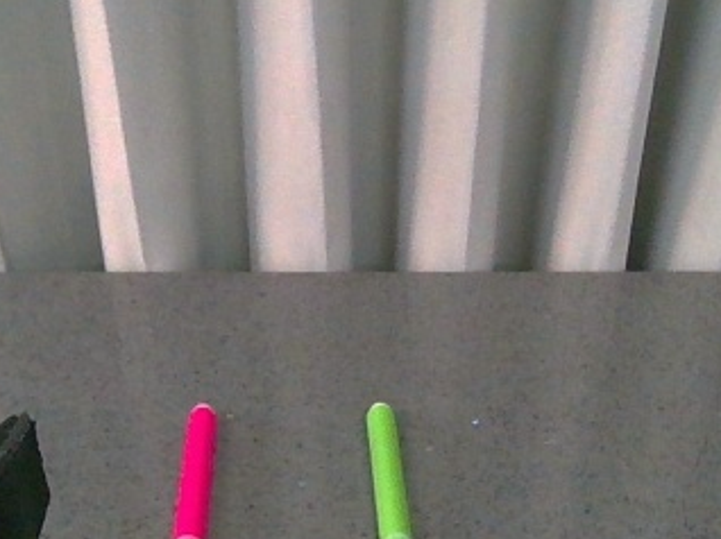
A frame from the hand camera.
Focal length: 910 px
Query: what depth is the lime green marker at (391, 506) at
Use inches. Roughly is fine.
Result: 18 inches
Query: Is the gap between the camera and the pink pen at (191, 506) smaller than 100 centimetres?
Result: yes
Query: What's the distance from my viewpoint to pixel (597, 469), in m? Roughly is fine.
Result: 0.49 metres
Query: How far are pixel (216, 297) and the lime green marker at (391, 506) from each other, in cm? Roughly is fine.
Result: 24 centimetres
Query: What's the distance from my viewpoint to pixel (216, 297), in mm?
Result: 641 millimetres
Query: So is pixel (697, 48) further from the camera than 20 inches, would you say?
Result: yes
